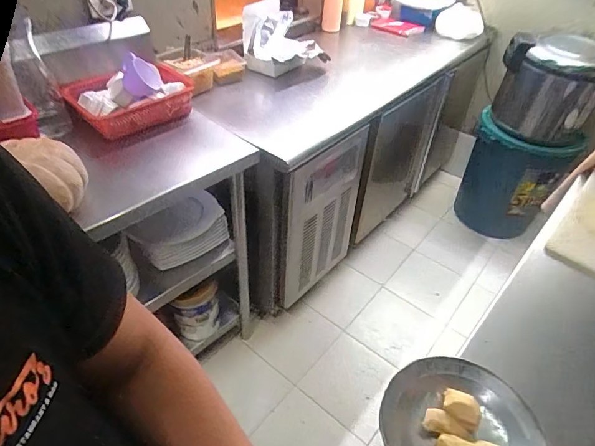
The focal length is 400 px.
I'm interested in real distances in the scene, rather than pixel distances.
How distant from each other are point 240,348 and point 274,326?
149 mm

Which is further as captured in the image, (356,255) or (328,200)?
(356,255)

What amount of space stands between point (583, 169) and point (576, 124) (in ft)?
2.580

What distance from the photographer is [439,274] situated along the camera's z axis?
172.0cm

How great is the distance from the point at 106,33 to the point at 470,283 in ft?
5.110

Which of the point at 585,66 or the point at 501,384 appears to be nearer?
the point at 501,384

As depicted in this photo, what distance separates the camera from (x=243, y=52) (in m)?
1.374

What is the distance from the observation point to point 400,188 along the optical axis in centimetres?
188.3

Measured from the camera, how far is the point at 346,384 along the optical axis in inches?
54.01

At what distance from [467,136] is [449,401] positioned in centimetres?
180.9

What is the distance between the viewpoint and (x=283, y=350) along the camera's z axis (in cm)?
144.0

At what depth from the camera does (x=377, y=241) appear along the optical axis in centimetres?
183.5

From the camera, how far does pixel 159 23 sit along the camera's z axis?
3.959 ft

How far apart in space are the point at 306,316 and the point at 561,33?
4.883 feet

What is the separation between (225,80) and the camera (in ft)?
4.429

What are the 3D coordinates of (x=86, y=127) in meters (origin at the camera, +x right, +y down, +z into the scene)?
(-0.516, -0.234, 0.988)

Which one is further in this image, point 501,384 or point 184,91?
point 184,91

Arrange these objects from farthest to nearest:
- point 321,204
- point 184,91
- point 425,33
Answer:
1. point 425,33
2. point 321,204
3. point 184,91

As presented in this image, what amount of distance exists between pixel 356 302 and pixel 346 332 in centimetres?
14.9

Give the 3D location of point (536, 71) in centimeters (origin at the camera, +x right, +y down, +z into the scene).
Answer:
(90.2, -57.2, 152.3)

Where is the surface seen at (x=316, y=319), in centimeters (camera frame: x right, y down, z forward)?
(7.4, 37.2, 155.3)

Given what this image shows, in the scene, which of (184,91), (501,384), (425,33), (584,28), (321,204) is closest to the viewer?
(501,384)

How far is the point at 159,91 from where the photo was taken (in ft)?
3.343
